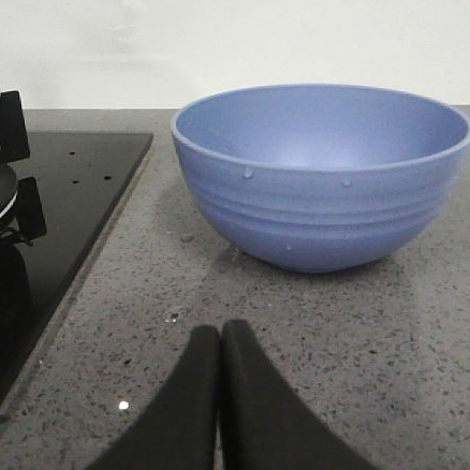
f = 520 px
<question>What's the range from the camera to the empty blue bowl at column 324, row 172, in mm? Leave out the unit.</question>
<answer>197</answer>
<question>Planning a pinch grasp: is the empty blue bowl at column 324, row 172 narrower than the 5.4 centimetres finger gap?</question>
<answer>No</answer>
